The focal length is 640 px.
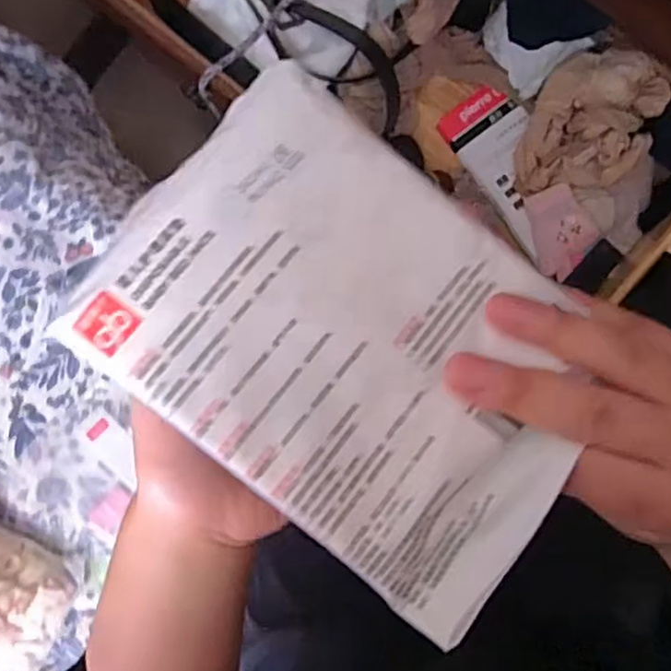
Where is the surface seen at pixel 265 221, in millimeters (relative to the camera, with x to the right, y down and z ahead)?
(-23, -38, 219)

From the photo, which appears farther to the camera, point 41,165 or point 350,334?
point 41,165

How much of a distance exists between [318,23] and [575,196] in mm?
422

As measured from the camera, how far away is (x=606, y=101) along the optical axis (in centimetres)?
80.3

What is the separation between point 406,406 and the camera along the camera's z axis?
0.706 feet

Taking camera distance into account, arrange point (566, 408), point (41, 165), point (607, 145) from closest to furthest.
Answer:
point (566, 408) < point (41, 165) < point (607, 145)

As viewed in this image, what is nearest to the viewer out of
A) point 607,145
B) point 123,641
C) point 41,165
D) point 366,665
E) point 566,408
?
point 566,408

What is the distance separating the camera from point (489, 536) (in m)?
0.21

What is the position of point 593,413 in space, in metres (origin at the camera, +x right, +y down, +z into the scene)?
(0.086, 0.026, 0.205)

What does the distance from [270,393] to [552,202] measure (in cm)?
74.7

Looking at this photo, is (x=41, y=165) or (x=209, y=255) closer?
(x=209, y=255)

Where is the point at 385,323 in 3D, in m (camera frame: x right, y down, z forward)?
(0.018, -0.004, 0.218)

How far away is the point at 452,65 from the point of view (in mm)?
886

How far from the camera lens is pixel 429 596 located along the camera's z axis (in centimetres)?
20.9

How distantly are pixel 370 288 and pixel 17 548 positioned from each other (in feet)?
1.49

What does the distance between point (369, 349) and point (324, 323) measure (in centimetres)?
1.7

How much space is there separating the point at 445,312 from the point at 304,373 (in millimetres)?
54

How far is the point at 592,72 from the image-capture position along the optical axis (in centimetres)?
79.3

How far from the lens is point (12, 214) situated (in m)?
0.57

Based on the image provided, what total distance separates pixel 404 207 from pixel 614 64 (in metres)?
0.71

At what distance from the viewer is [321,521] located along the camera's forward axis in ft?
0.68

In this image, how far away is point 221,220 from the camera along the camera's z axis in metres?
0.22

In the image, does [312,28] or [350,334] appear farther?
[312,28]
